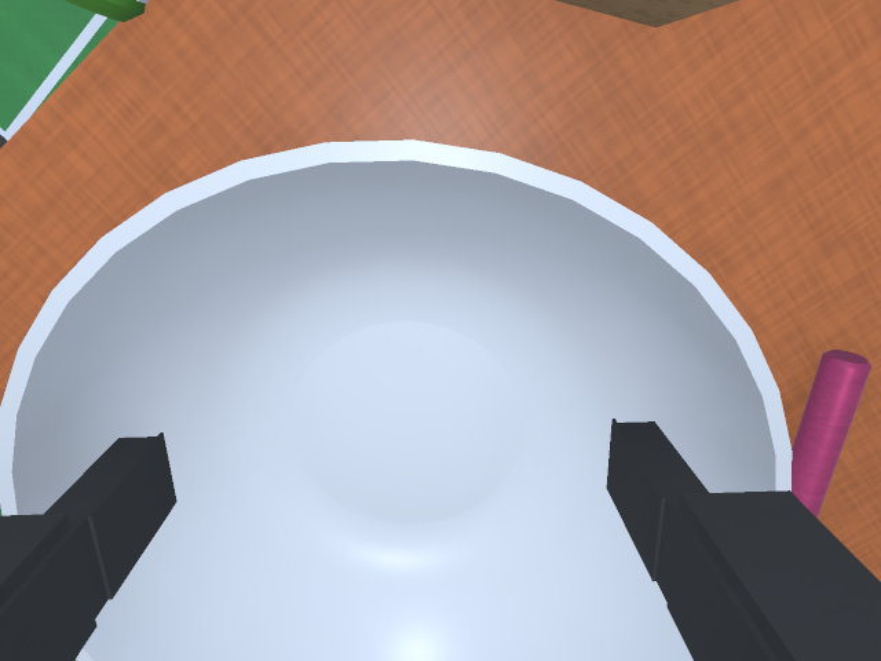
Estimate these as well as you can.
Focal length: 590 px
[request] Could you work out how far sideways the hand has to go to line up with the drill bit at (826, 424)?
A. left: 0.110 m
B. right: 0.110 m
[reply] B
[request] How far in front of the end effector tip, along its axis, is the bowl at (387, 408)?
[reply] 0.027 m.
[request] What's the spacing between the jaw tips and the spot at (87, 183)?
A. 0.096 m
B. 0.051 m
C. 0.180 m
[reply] A
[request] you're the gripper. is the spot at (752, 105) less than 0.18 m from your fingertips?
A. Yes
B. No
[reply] A
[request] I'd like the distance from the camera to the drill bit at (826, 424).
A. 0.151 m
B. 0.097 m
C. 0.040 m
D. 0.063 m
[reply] A
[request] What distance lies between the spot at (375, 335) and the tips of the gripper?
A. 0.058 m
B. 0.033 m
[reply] B
